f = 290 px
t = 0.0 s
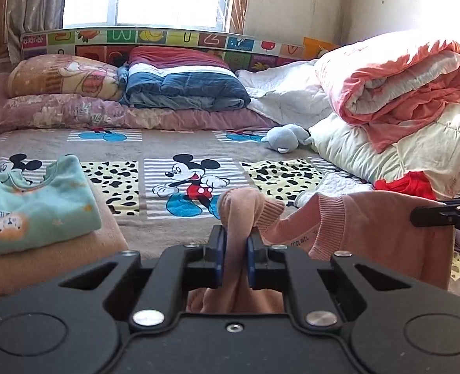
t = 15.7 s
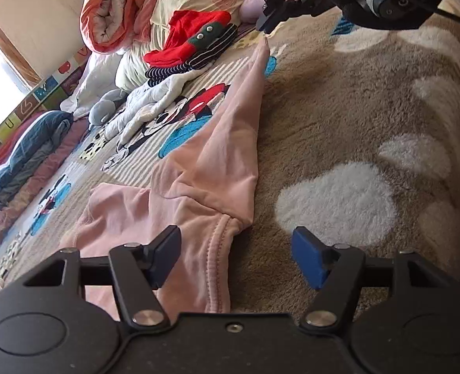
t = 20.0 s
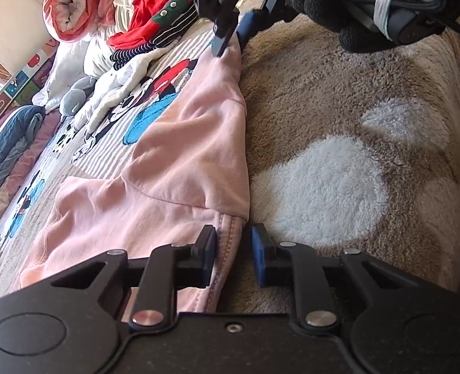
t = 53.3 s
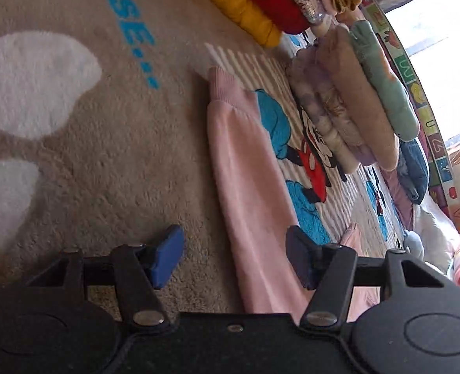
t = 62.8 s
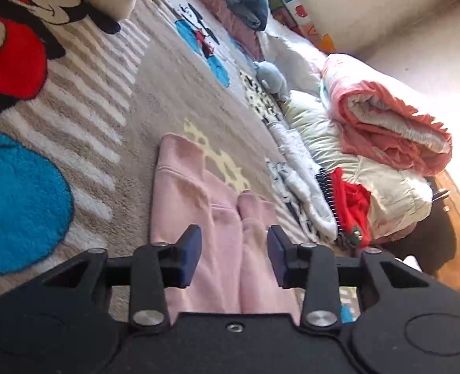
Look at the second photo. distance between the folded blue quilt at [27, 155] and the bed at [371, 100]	141.6 centimeters
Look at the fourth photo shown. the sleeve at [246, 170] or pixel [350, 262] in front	Pixel [350, 262]
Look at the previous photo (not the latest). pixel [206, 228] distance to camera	18.4 centimeters
